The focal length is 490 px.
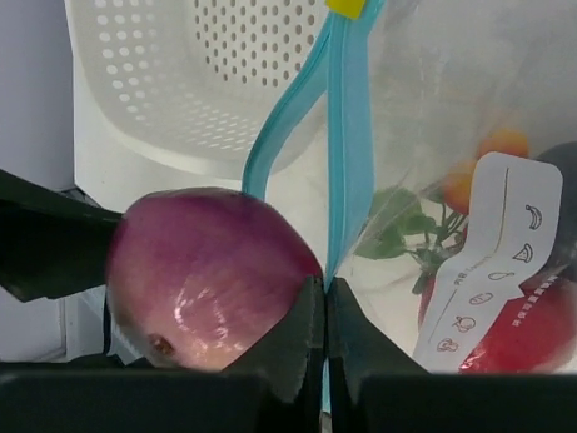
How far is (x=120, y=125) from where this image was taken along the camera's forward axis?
35.3cm

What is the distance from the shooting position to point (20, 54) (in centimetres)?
56.1

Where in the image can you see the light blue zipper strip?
(346, 105)

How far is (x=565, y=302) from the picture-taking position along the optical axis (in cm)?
22.5

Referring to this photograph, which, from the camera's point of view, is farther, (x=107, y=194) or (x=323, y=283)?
(x=107, y=194)

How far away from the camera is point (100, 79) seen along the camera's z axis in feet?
1.220

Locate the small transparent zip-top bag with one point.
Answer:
(552, 68)

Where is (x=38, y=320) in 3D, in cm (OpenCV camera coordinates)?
(-36.9, 15.5, 75.4)

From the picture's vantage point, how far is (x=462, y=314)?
20.5cm

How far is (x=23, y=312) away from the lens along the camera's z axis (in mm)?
728

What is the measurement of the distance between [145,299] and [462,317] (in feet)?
0.429

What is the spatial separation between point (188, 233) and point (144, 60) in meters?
0.282

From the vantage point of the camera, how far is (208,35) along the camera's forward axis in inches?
15.18

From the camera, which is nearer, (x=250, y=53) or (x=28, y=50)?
(x=250, y=53)

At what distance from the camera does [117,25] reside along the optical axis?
14.74 inches

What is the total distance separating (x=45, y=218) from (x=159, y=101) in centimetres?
22.2

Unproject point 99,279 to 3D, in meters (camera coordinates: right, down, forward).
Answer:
(-0.077, 0.026, 0.206)

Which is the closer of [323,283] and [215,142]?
[323,283]

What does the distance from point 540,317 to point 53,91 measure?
58.5 centimetres

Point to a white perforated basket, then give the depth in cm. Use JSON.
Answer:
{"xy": [164, 55], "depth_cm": 39.7}
